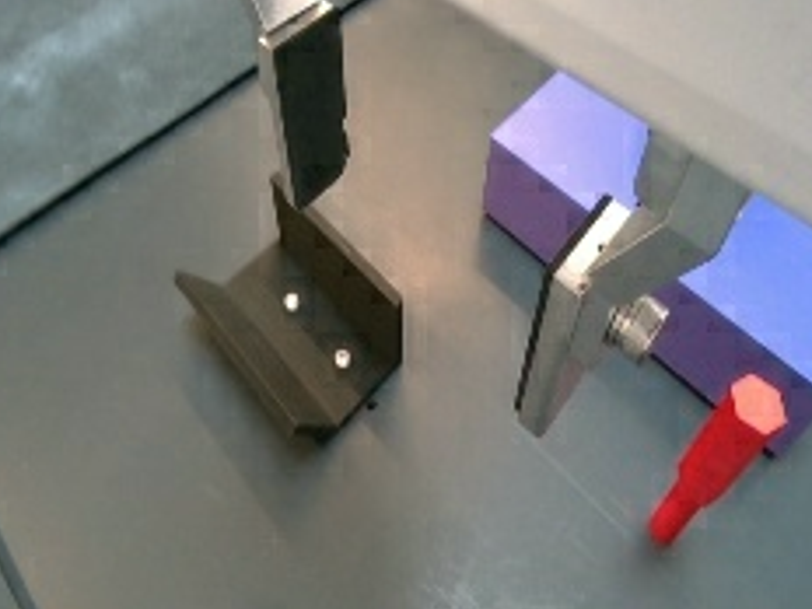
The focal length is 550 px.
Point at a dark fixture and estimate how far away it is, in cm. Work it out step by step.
Pixel: (302, 334)
Opposite edges: (247, 264), (373, 396)
Apparent size = √((373 − 247)² + (396 − 264)²) = 182 px
Real size ≈ 12.2 cm
Distance = focal length × real size ÷ apparent size = 550 × 12.2 ÷ 182 = 36.9 cm
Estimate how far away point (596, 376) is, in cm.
35.3
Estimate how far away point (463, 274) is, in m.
0.391
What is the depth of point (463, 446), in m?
0.333
